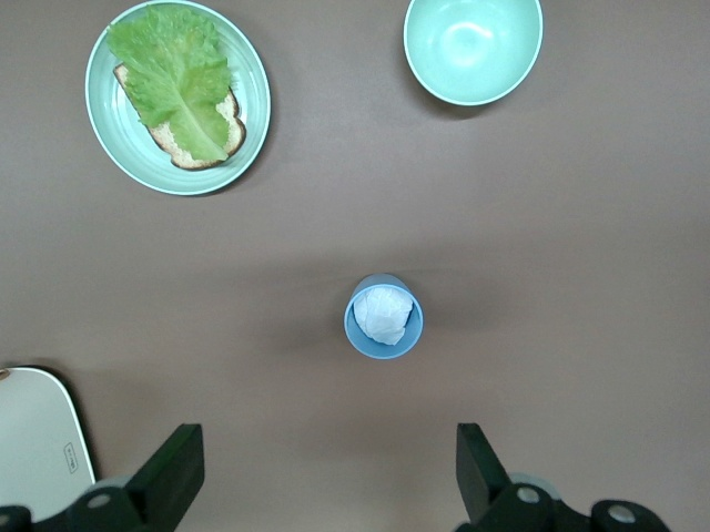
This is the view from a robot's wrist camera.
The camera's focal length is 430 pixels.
Toward the grey-blue cup, the pale green bowl near (472, 50) must move in the image in this vertical direction: down.
Horizontally, the pale green bowl near (472, 50) falls on this side of the gripper in the photo: right
To avoid the grey-blue cup, the gripper should sidestep left.
